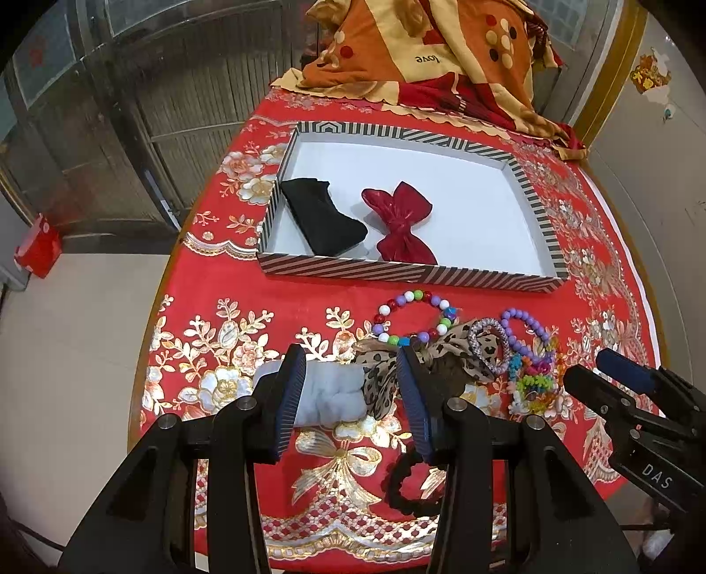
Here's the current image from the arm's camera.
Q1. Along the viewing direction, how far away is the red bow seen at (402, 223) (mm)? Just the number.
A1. 261

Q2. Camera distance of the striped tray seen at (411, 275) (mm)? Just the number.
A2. 239

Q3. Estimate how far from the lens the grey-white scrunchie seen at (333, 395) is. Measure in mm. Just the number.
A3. 175

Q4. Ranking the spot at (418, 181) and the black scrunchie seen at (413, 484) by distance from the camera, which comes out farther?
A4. spot at (418, 181)

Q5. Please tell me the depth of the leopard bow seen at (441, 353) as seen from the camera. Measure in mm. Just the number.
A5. 205

